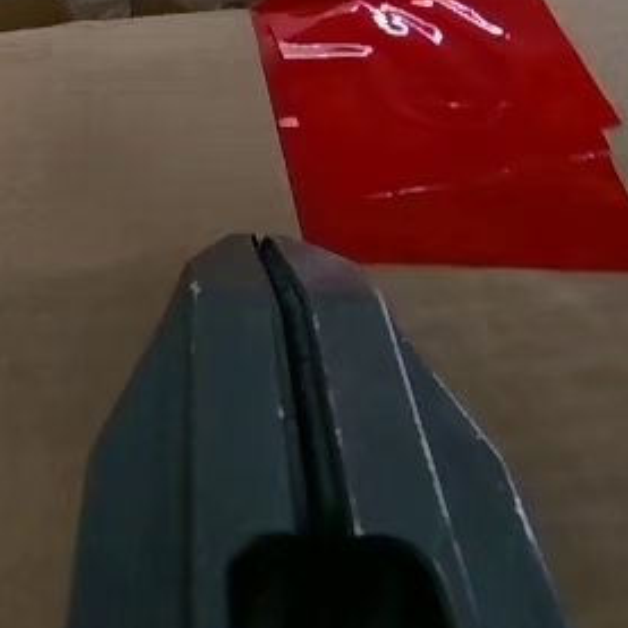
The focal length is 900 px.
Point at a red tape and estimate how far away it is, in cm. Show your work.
Pixel: (440, 112)
Opposite edges: (283, 139), (612, 109)
Apparent size = √((612 - 283)² + (139 - 109)²) = 330 px
Actual size ≈ 4.6 cm
Distance = focal length · actual size / apparent size = 900 · 4.6 / 330 = 12.5 cm
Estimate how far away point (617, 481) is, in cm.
8.9
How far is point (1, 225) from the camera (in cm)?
11.0
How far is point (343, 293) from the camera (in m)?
0.079
